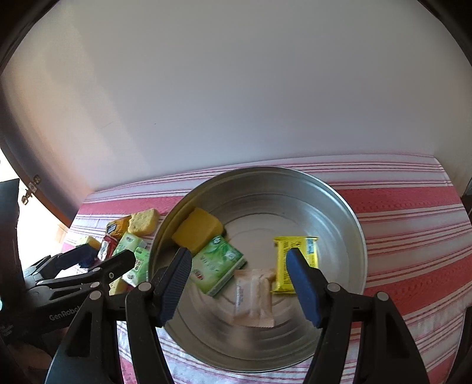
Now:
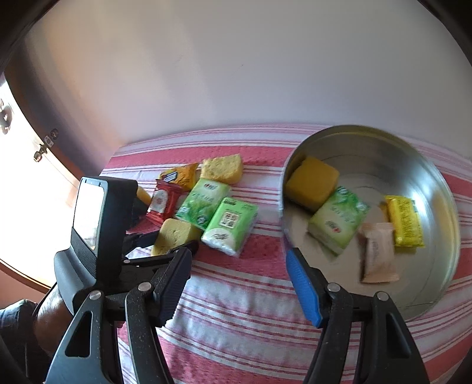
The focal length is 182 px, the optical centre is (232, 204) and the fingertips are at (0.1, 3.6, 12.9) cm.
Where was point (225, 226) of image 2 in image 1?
[133, 270]
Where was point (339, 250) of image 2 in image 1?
[207, 295]
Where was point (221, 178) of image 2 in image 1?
[139, 231]
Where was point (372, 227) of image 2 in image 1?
[245, 274]
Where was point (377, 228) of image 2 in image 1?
[250, 275]
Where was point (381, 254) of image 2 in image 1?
[246, 301]
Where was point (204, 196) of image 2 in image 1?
[125, 247]
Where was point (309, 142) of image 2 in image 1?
[194, 196]
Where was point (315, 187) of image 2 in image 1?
[191, 239]
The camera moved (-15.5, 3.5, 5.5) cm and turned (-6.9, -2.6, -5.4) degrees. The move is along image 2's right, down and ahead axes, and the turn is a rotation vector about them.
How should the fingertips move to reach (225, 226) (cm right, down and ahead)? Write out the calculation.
Match in image 1: (133, 270)
Lens distortion: too large to triangulate
Depth ~ 22.4 cm
Right of the camera = (x - centre x) * depth / focal length = (225 - 232) * 22.4 / 182 = -0.9 cm
Down from the camera = (y - centre y) * depth / focal length = (226 - 204) * 22.4 / 182 = 2.7 cm
From the fingertips = (right, down, depth) - fingertips = (-0.9, 2.7, 22.4) - (0.1, 3.6, 12.9) = (-1.0, -0.9, 9.5) cm
Would the fingertips close on that exact spot? no
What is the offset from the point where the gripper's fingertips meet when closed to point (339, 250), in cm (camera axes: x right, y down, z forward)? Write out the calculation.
Match in image 1: (207, 295)
Lens distortion: too large to triangulate
Depth ~ 17.8 cm
Right of the camera ~ 12.3 cm
Down from the camera ~ 5.3 cm
From the fingertips = (right, down, depth) - fingertips = (12.3, 5.3, 17.8) - (0.1, 3.6, 12.9) = (12.2, 1.7, 4.9) cm
Would the fingertips close on that exact spot? no
